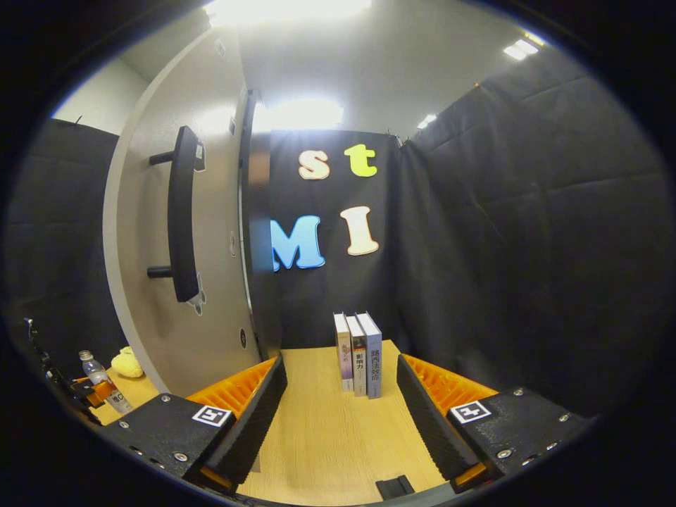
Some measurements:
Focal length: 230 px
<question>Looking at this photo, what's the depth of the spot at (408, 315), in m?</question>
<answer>Around 1.075 meters</answer>
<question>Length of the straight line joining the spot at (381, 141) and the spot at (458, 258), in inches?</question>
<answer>Around 41.0 inches</answer>
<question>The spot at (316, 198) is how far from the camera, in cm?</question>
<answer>Around 118.5 centimeters</answer>
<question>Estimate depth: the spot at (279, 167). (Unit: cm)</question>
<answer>Around 118.0 centimeters</answer>
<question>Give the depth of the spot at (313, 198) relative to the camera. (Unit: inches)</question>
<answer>Around 46.5 inches</answer>
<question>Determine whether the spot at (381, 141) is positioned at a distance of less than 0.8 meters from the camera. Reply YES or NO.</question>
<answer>NO</answer>
